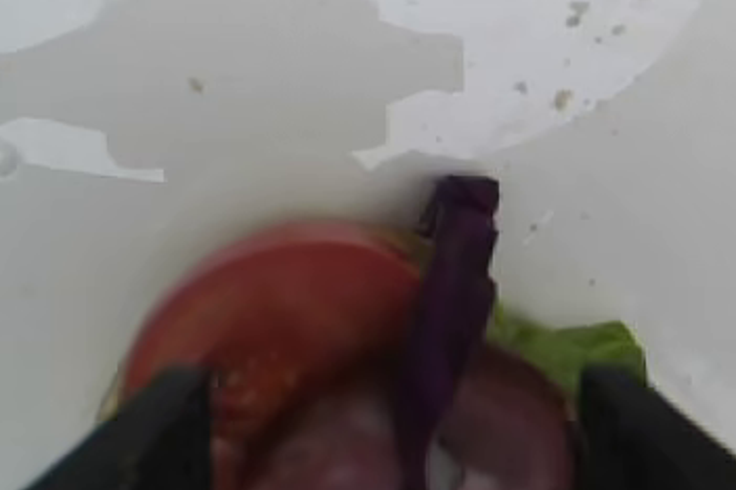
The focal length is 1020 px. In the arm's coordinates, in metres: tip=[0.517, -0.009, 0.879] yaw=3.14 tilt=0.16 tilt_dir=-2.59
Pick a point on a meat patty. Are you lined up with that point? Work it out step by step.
Meat patty: at (347, 484)
Spot straight below the gripper: (347, 284)
Error right in the image ≈ -0.002 m
Error up in the image ≈ -0.035 m
Image right, in the arm's axes = (cos(yaw), sin(yaw)) = (cos(3.14), sin(3.14)) = (-1.000, 0.002)
Image up, in the arm's axes = (-sin(yaw), cos(yaw)) = (-0.002, -1.000)
Move = error right × image right + error up × image up = -0.002 × (-1.000, 0.002) + (-0.035) × (-0.002, -1.000) = (0.002, 0.035) m
Target = tip + move = (0.517, -0.009) + (0.002, 0.035) = (0.519, 0.026) m
Distance to move = √(0.002² + 0.035²) = 0.035 m
Lined up (within 0.02 m)? 0.035 ≥ 0.02, so no
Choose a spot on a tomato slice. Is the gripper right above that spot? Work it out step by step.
Tomato slice: at (263, 327)
Spot straight below the gripper: (347, 284)
Error right in the image ≈ -0.015 m
Error up in the image ≈ -0.008 m
Image right, in the arm's axes = (cos(yaw), sin(yaw)) = (cos(3.14), sin(3.14)) = (-1.000, 0.002)
Image up, in the arm's axes = (-sin(yaw), cos(yaw)) = (-0.002, -1.000)
Move = error right × image right + error up × image up = -0.015 × (-1.000, 0.002) + (-0.008) × (-0.002, -1.000) = (0.015, 0.008) m
Target = tip + move = (0.517, -0.009) + (0.015, 0.008) = (0.532, -0.001) m
Distance to move = √(0.015² + 0.008²) = 0.017 m
Lined up (within 0.02 m)? 0.017 < 0.02, so yes
